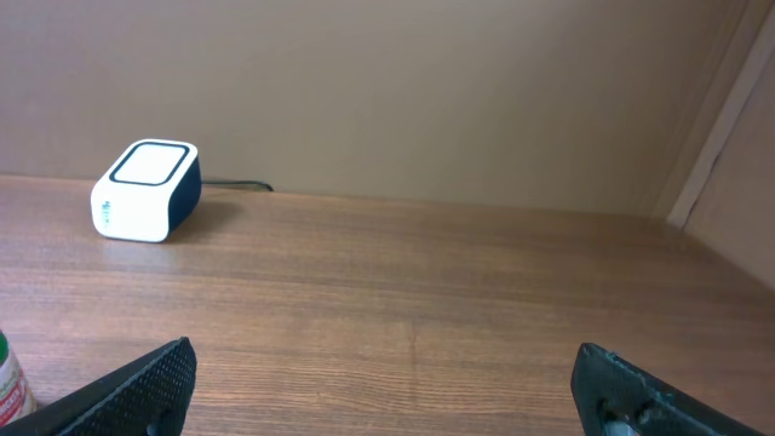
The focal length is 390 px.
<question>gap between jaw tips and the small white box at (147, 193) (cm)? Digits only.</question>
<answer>44.4</answer>
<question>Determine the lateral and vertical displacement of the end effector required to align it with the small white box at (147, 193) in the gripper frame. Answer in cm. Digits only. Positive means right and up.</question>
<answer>(-27.1, -8.9)</answer>
